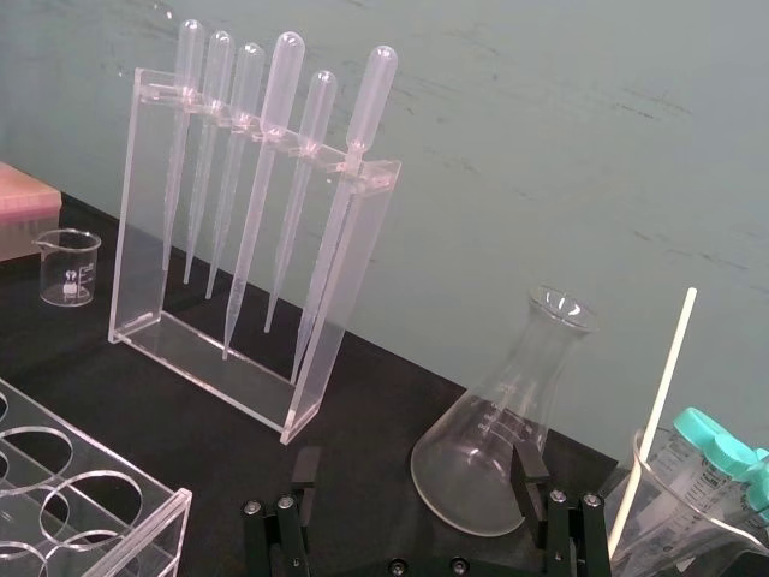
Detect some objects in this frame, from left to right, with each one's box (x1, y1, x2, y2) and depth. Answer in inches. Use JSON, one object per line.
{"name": "pink pipette tip box", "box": [0, 162, 61, 222], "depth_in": 14.7}
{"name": "small glass beaker", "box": [34, 228, 101, 307], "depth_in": 13.5}
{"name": "clear pipette stand", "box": [108, 69, 400, 444], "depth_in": 13.9}
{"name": "plastic transfer pipette", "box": [162, 19, 205, 270], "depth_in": 10.3}
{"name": "plastic transfer pipette", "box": [184, 31, 234, 284], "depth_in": 10.4}
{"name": "plastic transfer pipette", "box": [205, 43, 264, 298], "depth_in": 9.7}
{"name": "plastic transfer pipette", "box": [222, 32, 305, 359], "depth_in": 9.4}
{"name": "plastic transfer pipette", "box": [264, 71, 336, 332], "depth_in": 9.6}
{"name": "plastic transfer pipette", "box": [291, 46, 398, 382], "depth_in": 9.0}
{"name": "glass erlenmeyer flask", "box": [411, 287, 596, 536], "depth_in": 11.1}
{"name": "small glass beaker", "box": [602, 429, 769, 577], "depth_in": 9.4}

